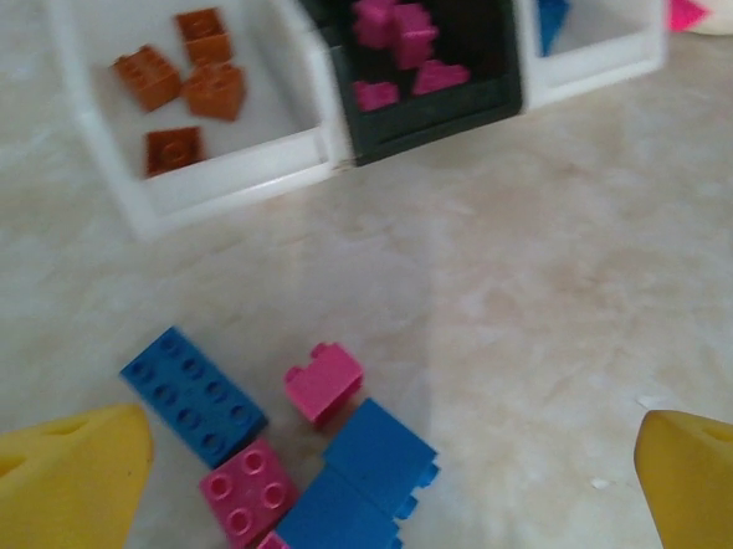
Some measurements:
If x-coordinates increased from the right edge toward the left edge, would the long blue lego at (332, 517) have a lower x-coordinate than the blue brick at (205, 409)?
yes
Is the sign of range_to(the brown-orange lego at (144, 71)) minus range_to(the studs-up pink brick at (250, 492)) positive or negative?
positive
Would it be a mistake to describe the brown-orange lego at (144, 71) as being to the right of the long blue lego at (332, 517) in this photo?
yes
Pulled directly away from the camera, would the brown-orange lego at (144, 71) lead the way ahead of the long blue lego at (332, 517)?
yes
